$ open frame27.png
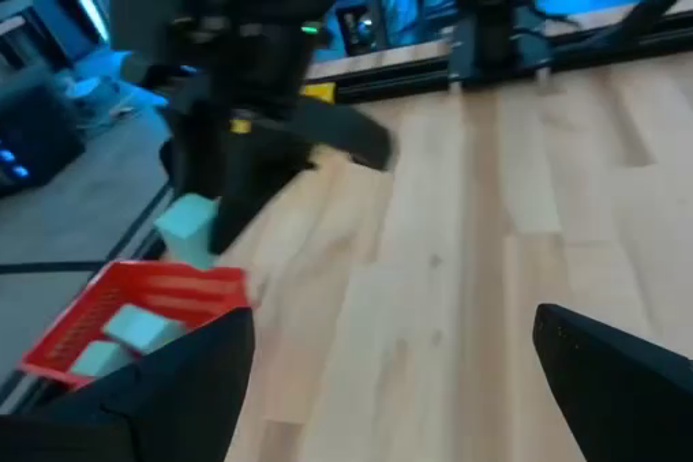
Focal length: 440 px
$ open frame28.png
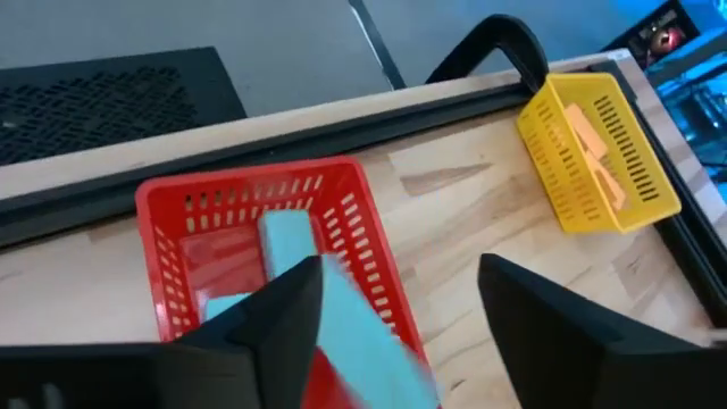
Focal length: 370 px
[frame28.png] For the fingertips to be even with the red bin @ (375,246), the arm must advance 3.6 inches.
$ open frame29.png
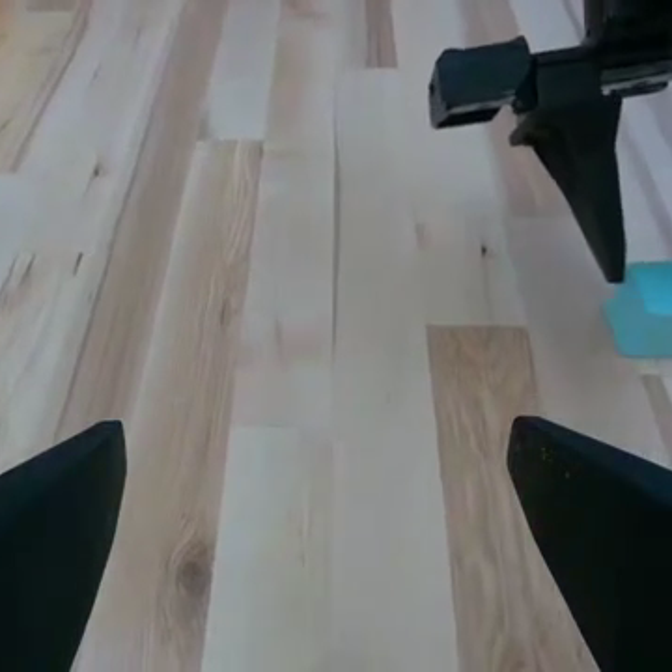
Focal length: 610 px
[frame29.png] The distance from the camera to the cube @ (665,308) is 9.8 inches.
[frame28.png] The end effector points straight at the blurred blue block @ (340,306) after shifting 1.0 inches to the left and 2.3 inches down.
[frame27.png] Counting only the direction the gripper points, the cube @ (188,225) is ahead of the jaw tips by 6.0 inches.
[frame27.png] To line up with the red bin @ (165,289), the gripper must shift left.
